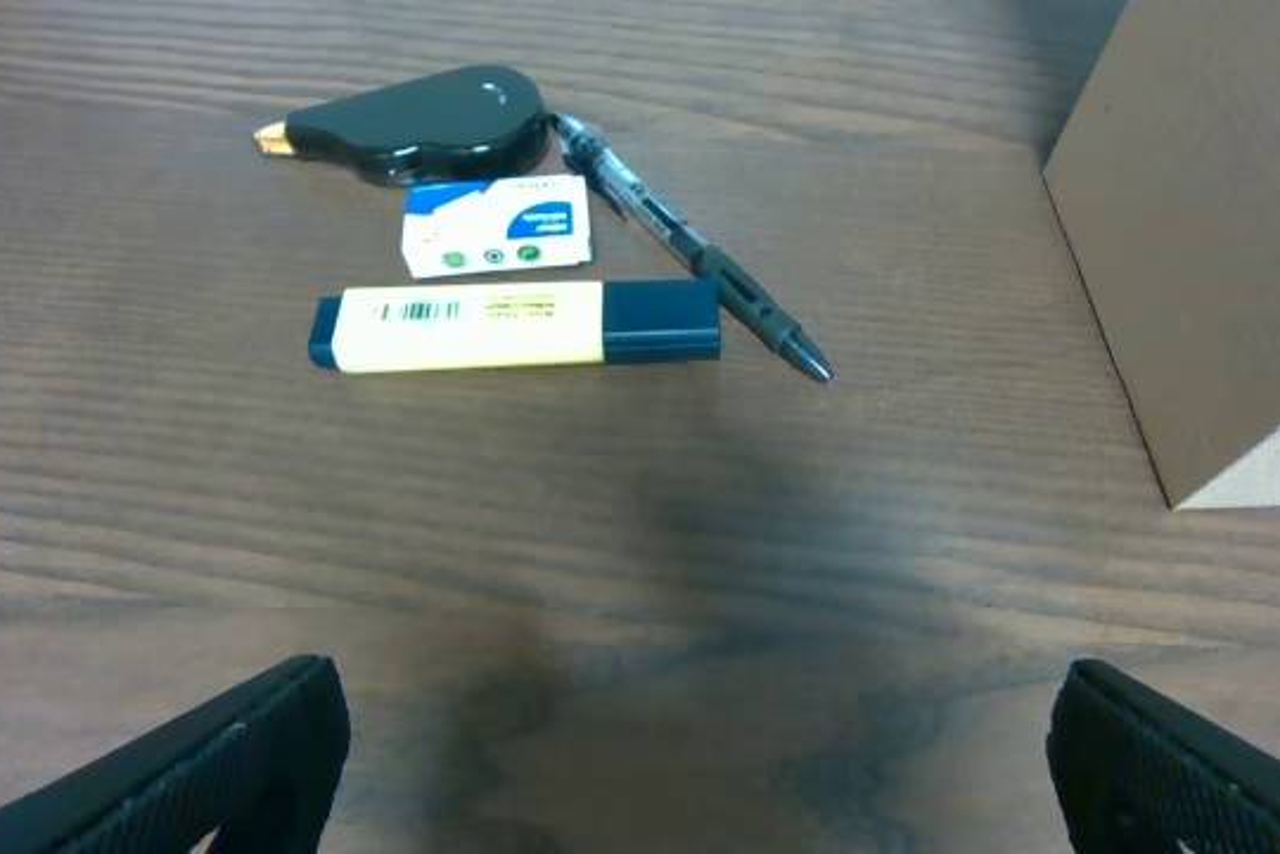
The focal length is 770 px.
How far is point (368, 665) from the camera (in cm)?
18.2
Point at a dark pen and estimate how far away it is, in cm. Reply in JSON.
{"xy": [688, 245], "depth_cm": 24.2}
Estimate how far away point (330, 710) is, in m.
0.093
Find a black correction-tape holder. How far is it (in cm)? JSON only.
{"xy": [434, 124], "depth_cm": 25.4}
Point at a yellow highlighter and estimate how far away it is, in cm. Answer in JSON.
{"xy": [513, 330], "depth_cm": 21.5}
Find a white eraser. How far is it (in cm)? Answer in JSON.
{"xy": [491, 231], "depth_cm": 23.2}
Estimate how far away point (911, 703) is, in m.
0.181
